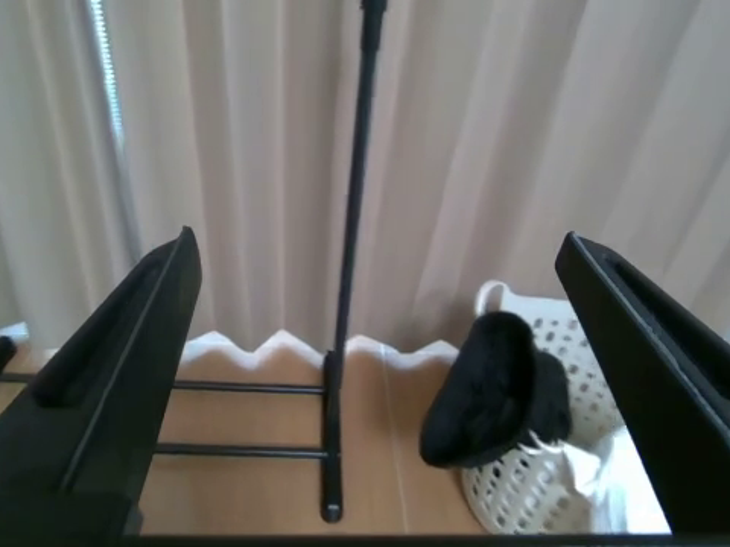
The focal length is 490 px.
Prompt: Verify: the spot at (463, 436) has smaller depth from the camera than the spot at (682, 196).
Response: yes

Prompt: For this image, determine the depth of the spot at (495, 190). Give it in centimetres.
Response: about 104.0 centimetres

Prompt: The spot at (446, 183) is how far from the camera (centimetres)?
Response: about 98.3 centimetres

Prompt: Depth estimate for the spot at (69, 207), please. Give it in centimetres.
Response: about 100.1 centimetres

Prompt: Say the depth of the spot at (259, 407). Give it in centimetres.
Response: about 109.2 centimetres

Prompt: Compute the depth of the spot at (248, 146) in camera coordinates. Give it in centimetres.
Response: about 91.5 centimetres

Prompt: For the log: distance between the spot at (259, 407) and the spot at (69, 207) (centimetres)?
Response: about 58.7 centimetres

